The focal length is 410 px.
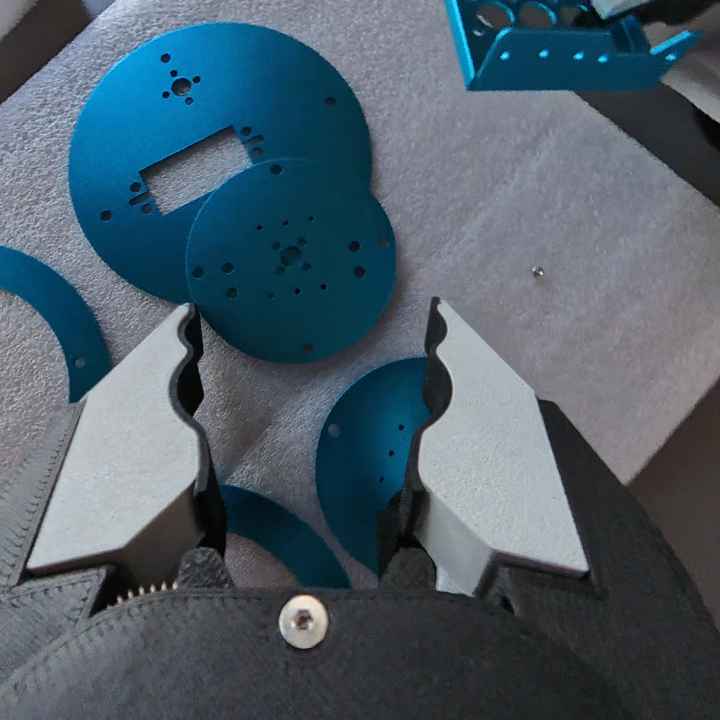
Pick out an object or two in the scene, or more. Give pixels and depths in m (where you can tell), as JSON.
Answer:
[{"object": "grey foam sheet", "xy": [514, 194], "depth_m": 0.165}, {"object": "rectangular cutout", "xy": [197, 170], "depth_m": 0.152}, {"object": "tiny silver screw", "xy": [537, 272], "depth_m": 0.162}, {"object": "small drilled blue metal disc", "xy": [290, 260], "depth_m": 0.150}, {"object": "smaller drilled disc", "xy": [304, 315], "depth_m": 0.149}, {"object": "blue perforated metal bracket", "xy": [530, 5]}]

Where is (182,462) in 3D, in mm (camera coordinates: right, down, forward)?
(-33, 19, 73)

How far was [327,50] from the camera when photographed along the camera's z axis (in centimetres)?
16.2

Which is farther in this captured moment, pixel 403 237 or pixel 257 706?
pixel 403 237

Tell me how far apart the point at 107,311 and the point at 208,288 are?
0.041 m

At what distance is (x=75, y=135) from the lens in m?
0.147

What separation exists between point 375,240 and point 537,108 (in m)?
0.089

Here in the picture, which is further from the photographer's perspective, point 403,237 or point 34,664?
point 403,237

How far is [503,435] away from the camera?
8.5cm

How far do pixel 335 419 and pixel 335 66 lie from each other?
5.65 inches

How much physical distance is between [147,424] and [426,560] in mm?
58

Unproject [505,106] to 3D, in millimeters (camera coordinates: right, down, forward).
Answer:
(58, -104, 168)

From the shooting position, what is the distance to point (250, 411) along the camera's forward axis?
0.148 m

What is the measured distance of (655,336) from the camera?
16.6 centimetres

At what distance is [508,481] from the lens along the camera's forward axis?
76 mm

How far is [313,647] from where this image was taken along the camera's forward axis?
0.050 metres

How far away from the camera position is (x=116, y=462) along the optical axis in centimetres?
7.2
